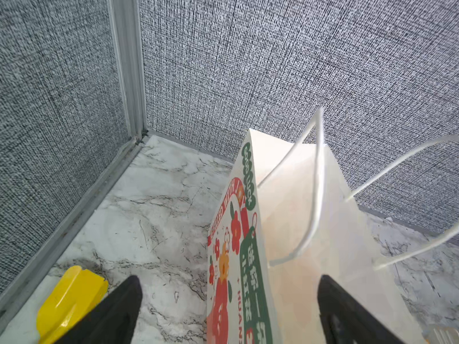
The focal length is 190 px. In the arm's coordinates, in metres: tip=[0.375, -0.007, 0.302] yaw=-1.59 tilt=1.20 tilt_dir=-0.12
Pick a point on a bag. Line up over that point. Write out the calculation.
Bag: at (264, 276)
Where the gripper would land: (180, 337)
Offset right in the image ≈ 0.036 m
Offset up in the image ≈ 0.016 m
Image right, in the arm's axes = (cos(yaw), sin(yaw)) = (cos(-1.59), sin(-1.59)) = (-0.019, -1.000)
Image up, in the arm's axes = (-sin(yaw), cos(yaw)) = (1.000, -0.019)
Move = offset right × image right + offset up × image up = 0.036 × (-0.019, -1.000) + 0.016 × (1.000, -0.019) = (0.015, -0.036) m
Target = tip + move = (0.375, -0.007) + (0.015, -0.036) = (0.390, -0.043) m
Distance to move = √(0.015² + (-0.036)²) = 0.039 m
Lined up already (within 0.02 m)? 0.039 ≥ 0.02, so no
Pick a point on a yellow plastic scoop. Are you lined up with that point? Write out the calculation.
Yellow plastic scoop: at (79, 291)
Where the gripper would land: (180, 337)
Offset right in the image ≈ -0.161 m
Offset up in the image ≈ 0.049 m
Image right, in the arm's axes = (cos(yaw), sin(yaw)) = (cos(-1.59), sin(-1.59)) = (-0.019, -1.000)
Image up, in the arm's axes = (-sin(yaw), cos(yaw)) = (1.000, -0.019)
Move = offset right × image right + offset up × image up = -0.161 × (-0.019, -1.000) + 0.049 × (1.000, -0.019) = (0.052, 0.160) m
Target = tip + move = (0.375, -0.007) + (0.052, 0.160) = (0.427, 0.153) m
Distance to move = √(0.052² + 0.160²) = 0.168 m
Lined up (within 0.02 m)? 0.168 ≥ 0.02, so no
